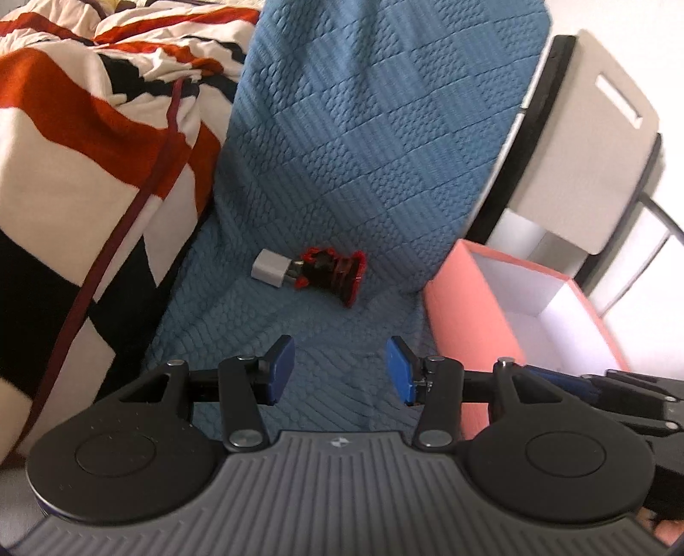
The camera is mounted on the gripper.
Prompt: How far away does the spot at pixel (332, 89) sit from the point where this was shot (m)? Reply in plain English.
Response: The distance from the camera to the spot at pixel (332, 89) is 0.34 meters.

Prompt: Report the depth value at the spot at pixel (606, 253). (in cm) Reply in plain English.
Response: The spot at pixel (606, 253) sits 50 centimeters from the camera.

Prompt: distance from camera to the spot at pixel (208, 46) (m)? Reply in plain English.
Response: The camera is separated from the spot at pixel (208, 46) by 0.50 meters.

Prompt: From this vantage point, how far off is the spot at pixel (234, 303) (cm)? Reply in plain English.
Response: The spot at pixel (234, 303) is at a depth of 38 centimeters.

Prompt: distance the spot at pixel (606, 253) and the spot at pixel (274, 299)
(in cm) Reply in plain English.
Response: The spot at pixel (606, 253) and the spot at pixel (274, 299) are 64 centimeters apart.

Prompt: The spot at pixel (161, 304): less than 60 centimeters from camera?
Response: yes

